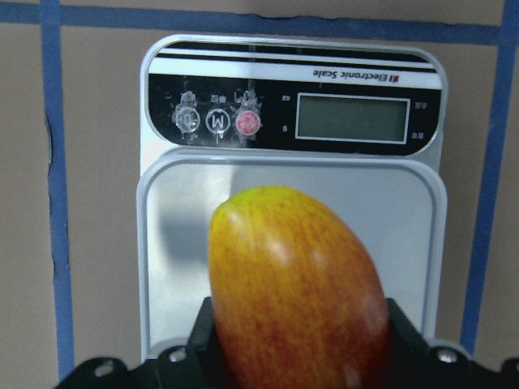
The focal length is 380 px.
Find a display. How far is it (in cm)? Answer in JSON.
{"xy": [349, 117], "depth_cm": 18.1}
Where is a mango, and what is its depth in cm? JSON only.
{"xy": [296, 284], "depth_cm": 11.6}
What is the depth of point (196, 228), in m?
0.176
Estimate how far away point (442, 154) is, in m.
0.214
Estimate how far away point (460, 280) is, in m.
0.230
